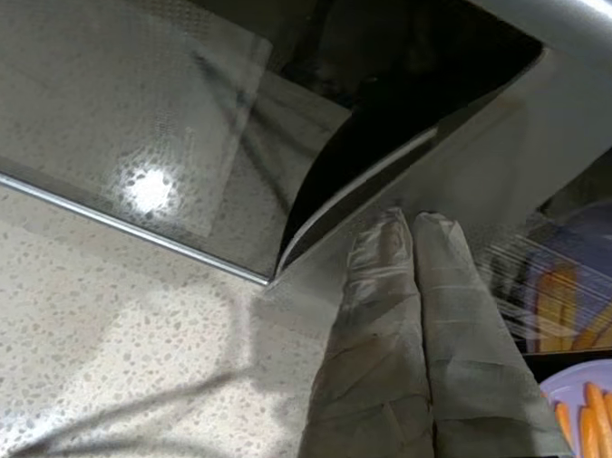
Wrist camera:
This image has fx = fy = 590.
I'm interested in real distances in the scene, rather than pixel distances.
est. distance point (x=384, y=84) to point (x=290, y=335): 10.0 inches
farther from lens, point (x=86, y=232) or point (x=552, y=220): Point (x=86, y=232)
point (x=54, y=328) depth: 13.1 inches
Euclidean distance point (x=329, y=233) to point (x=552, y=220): 2.9 inches
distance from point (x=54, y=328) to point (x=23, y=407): 1.7 inches
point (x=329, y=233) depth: 7.6 inches
